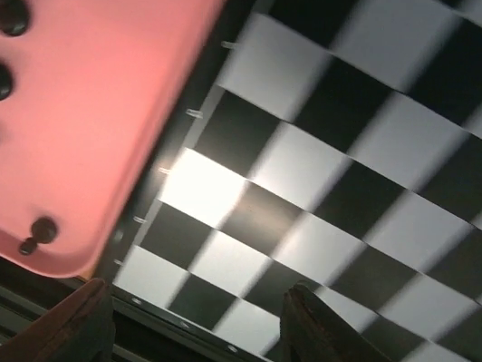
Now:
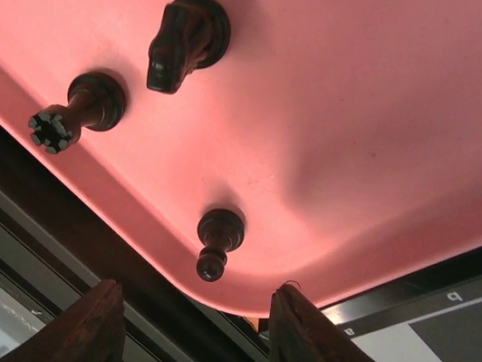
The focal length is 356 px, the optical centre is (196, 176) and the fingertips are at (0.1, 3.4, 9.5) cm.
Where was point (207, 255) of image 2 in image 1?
[25, 242]
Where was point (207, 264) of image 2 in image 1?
[25, 246]
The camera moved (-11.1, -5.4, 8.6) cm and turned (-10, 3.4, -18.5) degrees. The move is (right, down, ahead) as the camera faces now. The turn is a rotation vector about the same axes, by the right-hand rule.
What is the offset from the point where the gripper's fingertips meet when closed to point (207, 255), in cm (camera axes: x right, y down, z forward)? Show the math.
Match in image 1: (25, 242)
Lens distortion: small
With the camera's turn undone = (25, 242) rotated by (10, -3.4, 18.5) degrees = (-3, 119)
Parallax in x = -3 - 207 = -210 px
Pixels from centre = -3 - 196 = -199 px
Depth = (focal length × move right - pixels from centre × move ahead) / parallax = (356 × (-11.1) - (-199) × 8.6) / (-210) = (-3951.6 - (-1711.4)) / (-210) = -2240.2 / (-210) = 10.7 cm
Right of the camera = (x - centre x) × depth / focal length = (207 - 196) × 10.7 / 356 = 0.3 cm
Down from the camera = (y - centre y) × depth / focal length = (255 - 176) × 10.7 / 356 = 2.4 cm
Offset = (right, down, depth) - fingertips = (0.3, 2.4, 10.7) - (0.1, 3.4, 9.5) = (0.2, -1.0, 1.2) cm
Would closing now pinch that exact spot? maybe
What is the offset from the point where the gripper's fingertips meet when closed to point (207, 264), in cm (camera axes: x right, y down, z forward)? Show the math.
Match in image 1: (25, 246)
Lens distortion: small
With the camera's turn undone = (25, 246) rotated by (10, -3.4, 18.5) degrees = (-4, 123)
Parallax in x = -4 - 207 = -211 px
Pixels from centre = -4 - 196 = -200 px
Depth = (focal length × move right - pixels from centre × move ahead) / parallax = (356 × (-11.1) - (-200) × 8.6) / (-211) = (-3951.6 - (-1720)) / (-211) = -2231.6 / (-211) = 10.6 cm
Right of the camera = (x - centre x) × depth / focal length = (207 - 196) × 10.6 / 356 = 0.3 cm
Down from the camera = (y - centre y) × depth / focal length = (264 - 176) × 10.6 / 356 = 2.6 cm
Offset = (right, down, depth) - fingertips = (0.3, 2.6, 10.6) - (0.1, 3.4, 9.5) = (0.2, -0.8, 1.1) cm
Would closing now pinch that exact spot? maybe
